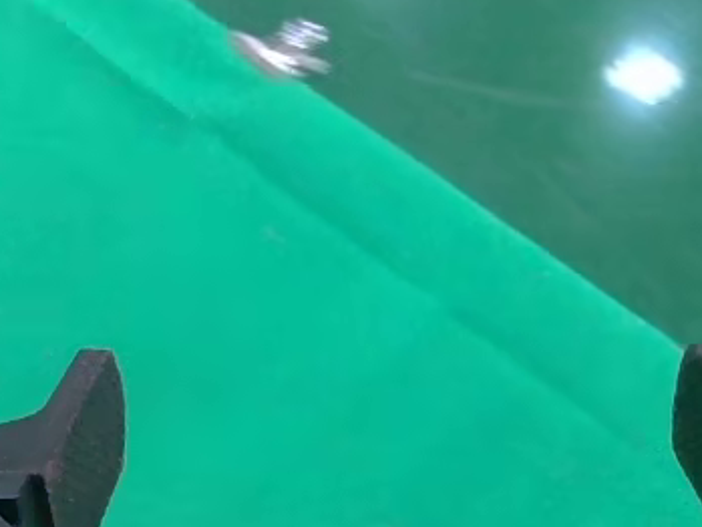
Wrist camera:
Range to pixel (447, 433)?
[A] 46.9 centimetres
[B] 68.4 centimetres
A
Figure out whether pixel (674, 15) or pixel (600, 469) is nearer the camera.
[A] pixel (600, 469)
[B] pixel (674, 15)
A
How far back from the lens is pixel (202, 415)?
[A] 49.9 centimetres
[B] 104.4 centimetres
A
